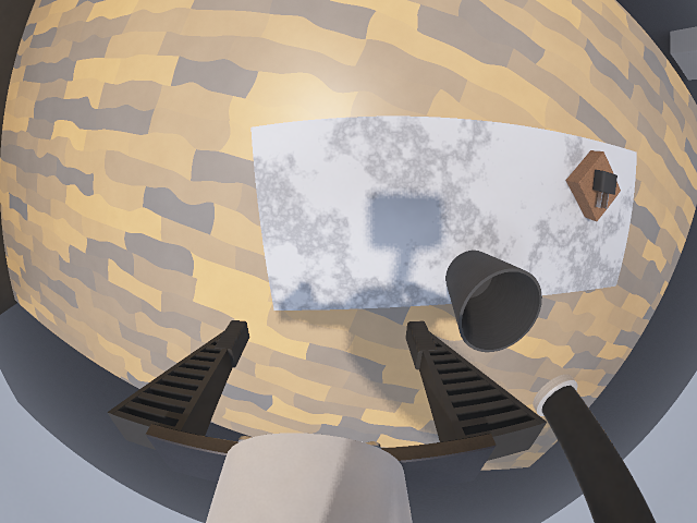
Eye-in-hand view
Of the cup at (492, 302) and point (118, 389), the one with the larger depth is point (118, 389).
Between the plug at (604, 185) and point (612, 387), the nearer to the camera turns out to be the plug at (604, 185).
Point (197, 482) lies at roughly 177.6cm from the camera.
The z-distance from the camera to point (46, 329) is 124.8cm.
